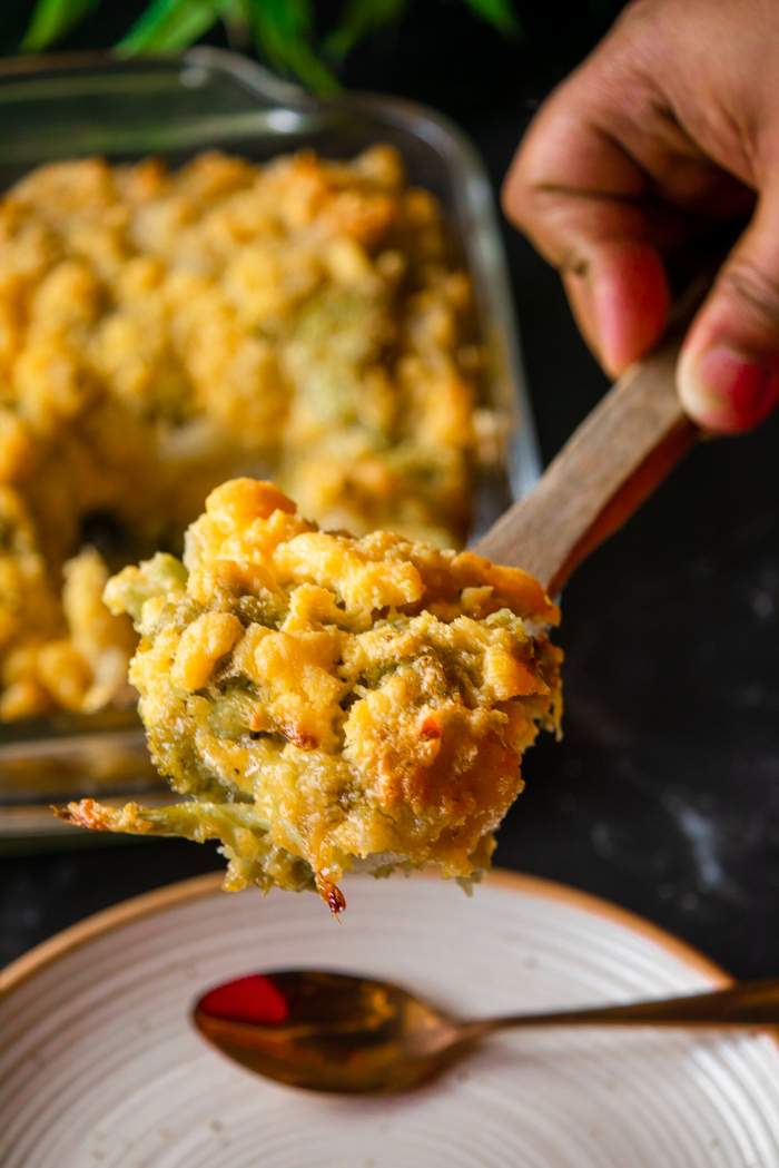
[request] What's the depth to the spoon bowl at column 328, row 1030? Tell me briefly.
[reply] 47.5 cm.
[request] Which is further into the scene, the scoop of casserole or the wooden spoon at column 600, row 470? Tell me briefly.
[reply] The wooden spoon is more distant.
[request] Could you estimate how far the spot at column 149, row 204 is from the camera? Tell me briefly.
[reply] Its depth is about 61.9 cm.
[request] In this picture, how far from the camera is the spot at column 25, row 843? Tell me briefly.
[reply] 56.1 cm, roughly.
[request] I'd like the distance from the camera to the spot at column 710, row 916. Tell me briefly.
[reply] Its depth is about 56.0 cm.
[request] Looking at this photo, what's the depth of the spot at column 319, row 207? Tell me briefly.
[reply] Roughly 60.1 cm.
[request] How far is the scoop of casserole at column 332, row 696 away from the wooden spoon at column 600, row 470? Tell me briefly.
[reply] Around 10.0 cm, point to point.
